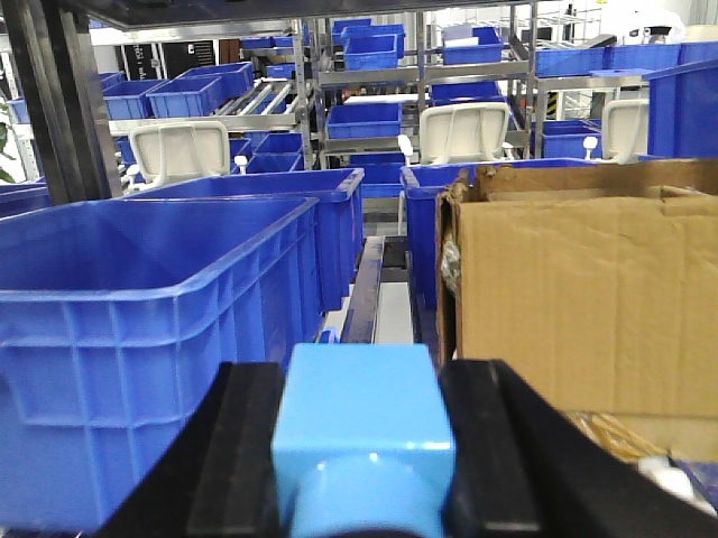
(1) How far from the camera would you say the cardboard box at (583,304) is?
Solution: 15.4 in
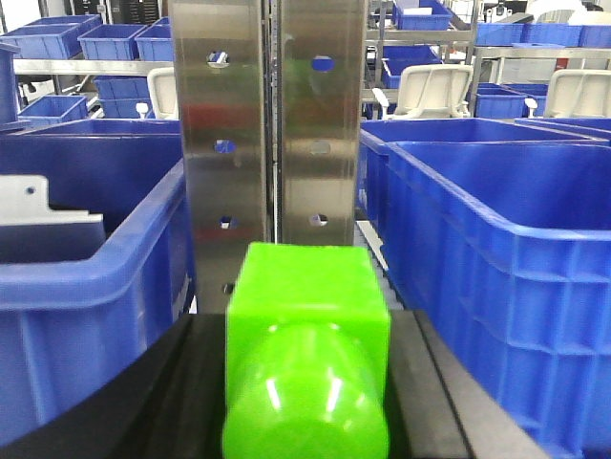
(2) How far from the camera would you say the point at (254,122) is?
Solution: 10.3 in
